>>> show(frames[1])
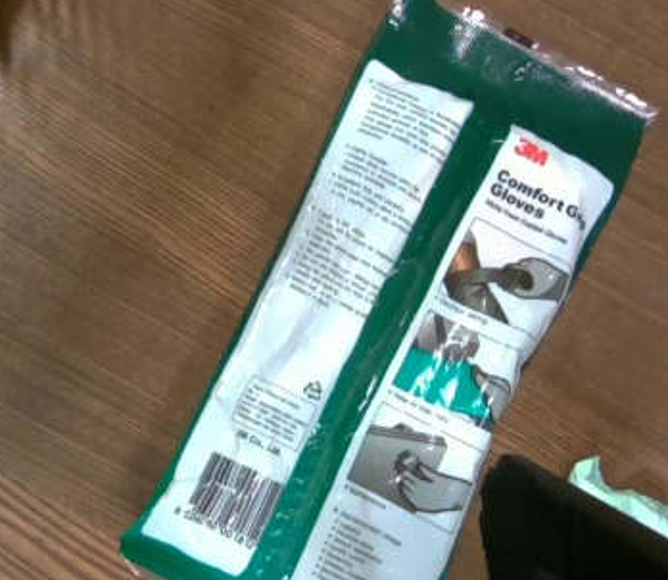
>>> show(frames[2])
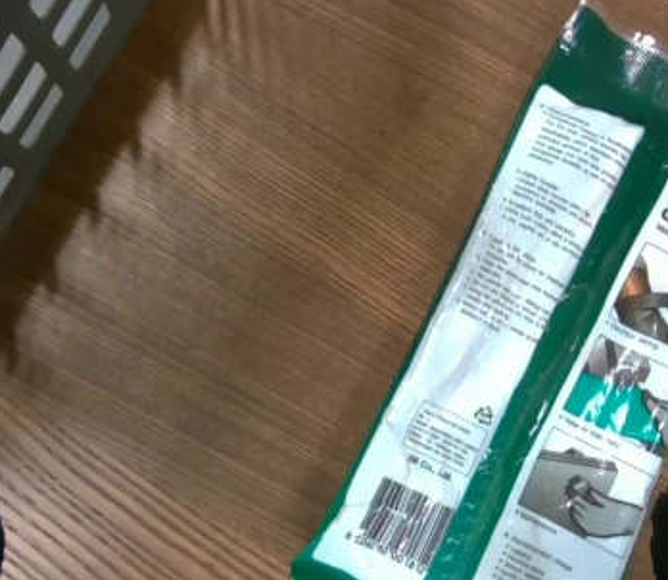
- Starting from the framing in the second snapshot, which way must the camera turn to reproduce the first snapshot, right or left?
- right
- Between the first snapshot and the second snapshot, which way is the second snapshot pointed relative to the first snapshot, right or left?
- left
